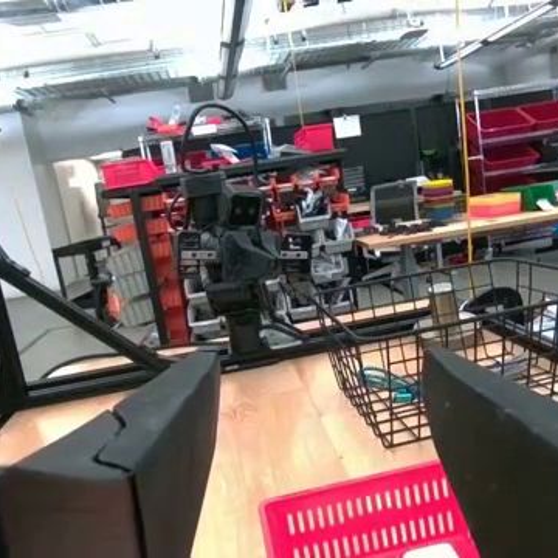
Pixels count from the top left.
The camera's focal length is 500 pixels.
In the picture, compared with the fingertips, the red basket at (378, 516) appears lower.
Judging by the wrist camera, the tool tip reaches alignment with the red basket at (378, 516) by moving down.
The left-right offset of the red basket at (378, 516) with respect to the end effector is 6.3 cm right.
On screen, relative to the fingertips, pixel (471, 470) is lower.
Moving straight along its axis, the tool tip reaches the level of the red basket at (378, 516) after 17.0 cm.
